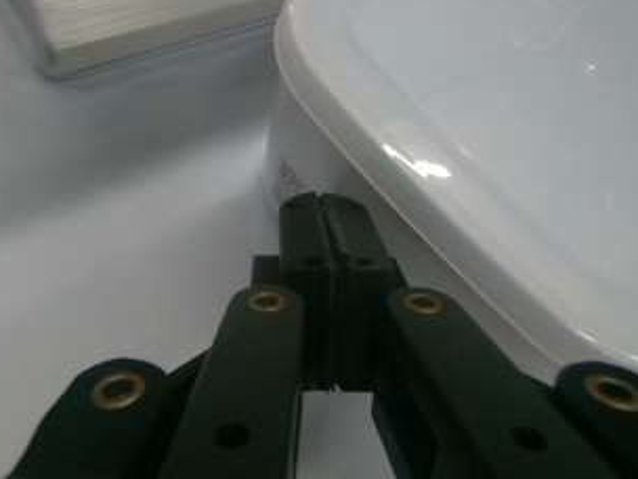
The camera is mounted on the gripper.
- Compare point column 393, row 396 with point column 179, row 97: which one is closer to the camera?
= point column 393, row 396
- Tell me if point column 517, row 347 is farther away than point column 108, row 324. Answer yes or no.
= no
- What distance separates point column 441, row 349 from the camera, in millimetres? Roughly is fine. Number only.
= 67
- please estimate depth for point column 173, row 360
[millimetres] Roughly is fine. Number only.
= 118
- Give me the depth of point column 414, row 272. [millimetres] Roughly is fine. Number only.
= 102
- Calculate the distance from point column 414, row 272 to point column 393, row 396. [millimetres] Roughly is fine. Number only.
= 32
